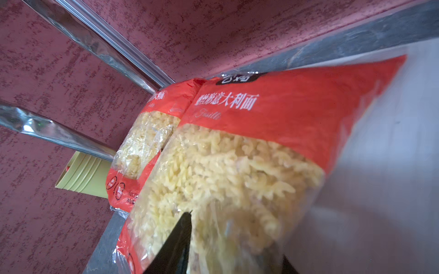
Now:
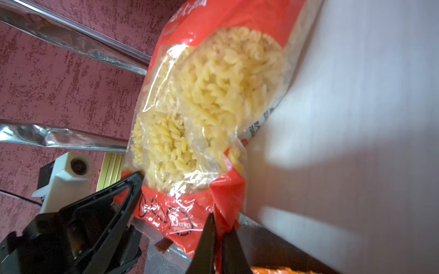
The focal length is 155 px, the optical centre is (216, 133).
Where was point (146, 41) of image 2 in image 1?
[156, 53]
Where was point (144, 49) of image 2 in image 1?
[152, 58]
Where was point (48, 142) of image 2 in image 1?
[25, 128]
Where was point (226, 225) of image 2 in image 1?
moved
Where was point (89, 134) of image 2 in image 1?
[72, 131]
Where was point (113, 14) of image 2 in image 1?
[133, 21]
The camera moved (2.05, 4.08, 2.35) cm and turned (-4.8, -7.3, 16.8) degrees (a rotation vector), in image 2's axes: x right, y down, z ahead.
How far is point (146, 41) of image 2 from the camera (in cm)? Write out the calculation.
In image 1: (156, 53)
Lens distortion: small, but non-square pixels can throw off triangulation
Depth: about 47.0 cm
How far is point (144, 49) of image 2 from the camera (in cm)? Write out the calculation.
In image 1: (152, 58)
Lens distortion: small, but non-square pixels can throw off triangulation
Depth: about 50.6 cm
